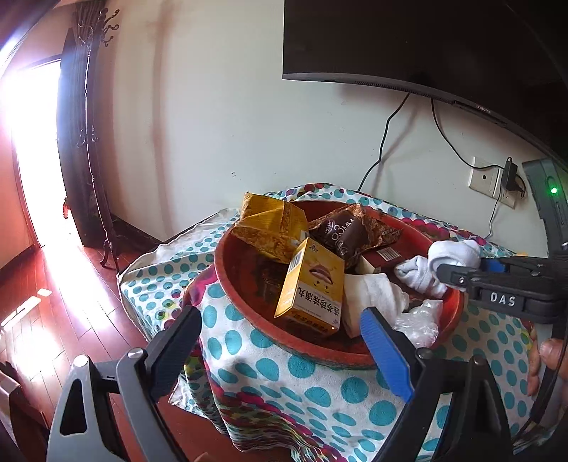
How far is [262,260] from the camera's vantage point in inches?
11.62

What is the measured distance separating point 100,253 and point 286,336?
68.94 inches

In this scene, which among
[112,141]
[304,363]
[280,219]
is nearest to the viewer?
[304,363]

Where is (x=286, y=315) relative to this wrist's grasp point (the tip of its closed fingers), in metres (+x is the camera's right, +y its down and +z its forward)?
(0.005, 0.023, 0.042)

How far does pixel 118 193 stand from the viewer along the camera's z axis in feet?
4.594

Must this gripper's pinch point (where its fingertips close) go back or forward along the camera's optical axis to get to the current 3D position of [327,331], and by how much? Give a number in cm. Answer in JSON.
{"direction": "forward", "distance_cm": 4.5}

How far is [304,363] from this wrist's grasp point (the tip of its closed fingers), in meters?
0.081

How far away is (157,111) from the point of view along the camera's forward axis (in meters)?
0.797

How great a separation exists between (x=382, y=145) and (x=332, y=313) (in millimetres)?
478

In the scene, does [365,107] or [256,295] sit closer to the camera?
[256,295]

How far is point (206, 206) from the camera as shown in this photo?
893mm

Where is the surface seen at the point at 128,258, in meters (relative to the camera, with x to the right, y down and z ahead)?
(-1.003, 0.086, 1.185)

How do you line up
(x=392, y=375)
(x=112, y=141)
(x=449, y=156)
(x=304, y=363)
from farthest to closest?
(x=112, y=141)
(x=449, y=156)
(x=304, y=363)
(x=392, y=375)

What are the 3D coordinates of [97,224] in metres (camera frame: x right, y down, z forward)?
(-1.634, -0.188, 1.438)

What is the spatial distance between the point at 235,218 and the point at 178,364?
0.696 metres

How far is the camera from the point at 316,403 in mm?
151

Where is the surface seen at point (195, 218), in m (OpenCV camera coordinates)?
(-0.403, -0.128, 0.971)

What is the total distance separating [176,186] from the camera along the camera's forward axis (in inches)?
37.14

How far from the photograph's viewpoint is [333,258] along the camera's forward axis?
22.3 centimetres

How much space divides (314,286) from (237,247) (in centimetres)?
14.5

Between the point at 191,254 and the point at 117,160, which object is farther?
the point at 117,160

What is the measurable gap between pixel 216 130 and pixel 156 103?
47.3cm

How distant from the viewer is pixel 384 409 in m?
0.126

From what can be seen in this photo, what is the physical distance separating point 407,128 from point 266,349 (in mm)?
559

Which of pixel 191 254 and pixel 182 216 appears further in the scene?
pixel 182 216

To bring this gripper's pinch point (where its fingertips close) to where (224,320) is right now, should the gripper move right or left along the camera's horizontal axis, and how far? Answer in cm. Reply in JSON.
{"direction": "left", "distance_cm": 5.8}

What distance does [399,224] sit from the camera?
34.7 centimetres
